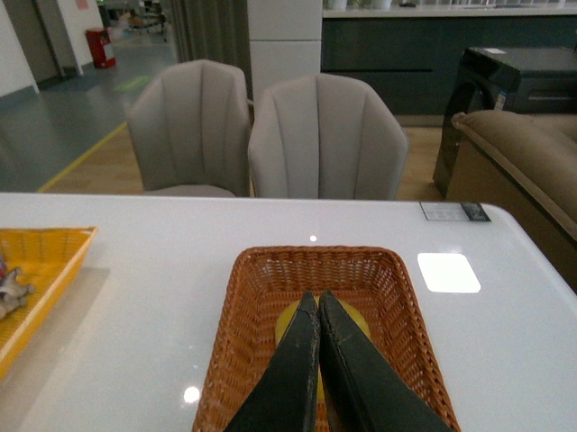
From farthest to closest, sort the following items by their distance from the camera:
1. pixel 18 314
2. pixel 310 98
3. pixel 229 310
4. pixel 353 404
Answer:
pixel 310 98 → pixel 18 314 → pixel 229 310 → pixel 353 404

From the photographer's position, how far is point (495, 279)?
600 millimetres

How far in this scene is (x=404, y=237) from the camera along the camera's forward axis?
27.25 inches

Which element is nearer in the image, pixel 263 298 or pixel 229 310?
pixel 229 310

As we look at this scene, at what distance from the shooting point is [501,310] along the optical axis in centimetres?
54.3

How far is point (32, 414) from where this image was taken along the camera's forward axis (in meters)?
0.415

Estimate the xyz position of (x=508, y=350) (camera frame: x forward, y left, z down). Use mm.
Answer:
(484, -299, 178)

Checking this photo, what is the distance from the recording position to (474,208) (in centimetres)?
77.3

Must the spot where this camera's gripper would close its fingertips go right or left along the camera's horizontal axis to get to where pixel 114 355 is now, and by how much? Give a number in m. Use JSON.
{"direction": "left", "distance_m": 0.242}

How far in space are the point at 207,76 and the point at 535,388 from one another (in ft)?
4.182

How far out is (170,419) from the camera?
40.2cm

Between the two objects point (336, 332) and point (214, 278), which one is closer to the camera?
point (336, 332)

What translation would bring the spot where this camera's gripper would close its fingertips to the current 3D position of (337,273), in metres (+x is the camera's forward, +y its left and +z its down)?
(0.439, -0.066, 0.057)

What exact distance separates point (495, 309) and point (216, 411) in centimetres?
43.6

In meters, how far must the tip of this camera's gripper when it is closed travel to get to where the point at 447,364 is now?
0.440

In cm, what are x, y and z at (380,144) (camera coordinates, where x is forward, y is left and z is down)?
(106.8, -27.2, -22.6)

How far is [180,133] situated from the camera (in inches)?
54.42

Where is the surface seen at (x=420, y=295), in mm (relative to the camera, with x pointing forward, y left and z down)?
(553, -204, 117)

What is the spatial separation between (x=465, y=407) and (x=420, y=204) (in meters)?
0.457

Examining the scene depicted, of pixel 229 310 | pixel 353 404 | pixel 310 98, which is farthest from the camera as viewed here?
pixel 310 98

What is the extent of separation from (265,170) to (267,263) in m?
0.532

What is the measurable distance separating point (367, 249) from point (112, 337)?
1.265 ft

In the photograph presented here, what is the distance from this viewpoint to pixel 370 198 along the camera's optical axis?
3.754 feet

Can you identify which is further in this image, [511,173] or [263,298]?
[511,173]

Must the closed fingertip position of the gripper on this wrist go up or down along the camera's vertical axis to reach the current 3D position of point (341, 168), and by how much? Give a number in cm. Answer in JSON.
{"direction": "up", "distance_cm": 18.8}

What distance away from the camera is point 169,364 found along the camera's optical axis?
1.520ft

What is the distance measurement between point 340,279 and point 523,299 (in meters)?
0.298
